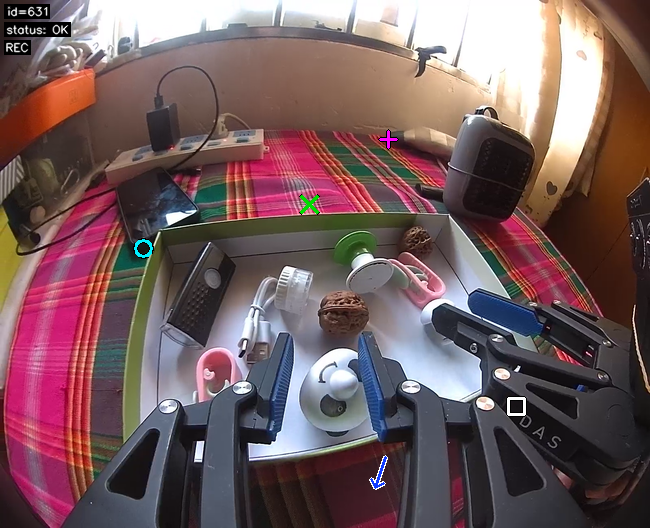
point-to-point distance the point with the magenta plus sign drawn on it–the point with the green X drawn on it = 275 mm
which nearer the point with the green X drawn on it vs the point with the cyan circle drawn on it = The point with the cyan circle drawn on it
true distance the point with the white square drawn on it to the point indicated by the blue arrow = 74 mm
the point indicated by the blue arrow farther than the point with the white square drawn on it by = 22 mm
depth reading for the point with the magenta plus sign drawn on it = 391 mm
